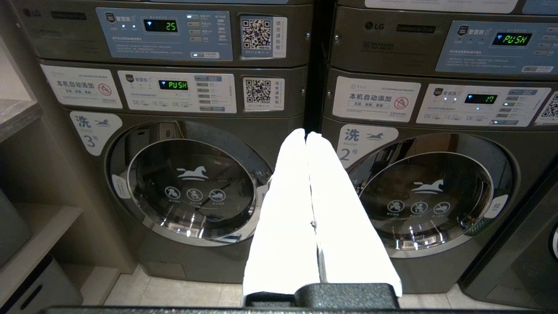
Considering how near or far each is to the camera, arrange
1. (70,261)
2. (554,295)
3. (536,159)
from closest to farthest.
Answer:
(536,159), (554,295), (70,261)

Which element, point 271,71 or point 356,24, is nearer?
point 356,24

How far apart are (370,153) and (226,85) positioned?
420 mm

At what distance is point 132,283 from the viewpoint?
1308mm

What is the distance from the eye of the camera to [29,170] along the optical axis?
0.95 m

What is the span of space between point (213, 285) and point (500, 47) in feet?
4.17

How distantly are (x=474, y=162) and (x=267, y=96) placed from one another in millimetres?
607

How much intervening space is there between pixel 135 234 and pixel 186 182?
1.299 feet

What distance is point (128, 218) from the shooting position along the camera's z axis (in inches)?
41.58

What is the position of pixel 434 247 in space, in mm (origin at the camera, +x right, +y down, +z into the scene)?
(558, 314, 1000)

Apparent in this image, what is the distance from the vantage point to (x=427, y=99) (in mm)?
666

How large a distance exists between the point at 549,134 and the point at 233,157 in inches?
32.76

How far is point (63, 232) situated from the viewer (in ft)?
3.26

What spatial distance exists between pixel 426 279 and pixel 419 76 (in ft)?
2.94

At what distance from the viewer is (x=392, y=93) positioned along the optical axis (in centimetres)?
66.6

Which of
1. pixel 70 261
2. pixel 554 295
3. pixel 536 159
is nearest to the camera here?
pixel 536 159

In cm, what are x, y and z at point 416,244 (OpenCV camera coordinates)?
(49.8, 30.9, 101.1)

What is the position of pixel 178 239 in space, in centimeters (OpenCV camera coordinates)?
(-37.5, 30.8, 108.3)

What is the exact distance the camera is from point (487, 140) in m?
0.73

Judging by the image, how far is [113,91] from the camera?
2.342 feet

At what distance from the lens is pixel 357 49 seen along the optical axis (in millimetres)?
617

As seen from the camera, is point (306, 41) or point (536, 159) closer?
point (306, 41)

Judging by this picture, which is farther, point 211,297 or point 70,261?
point 70,261
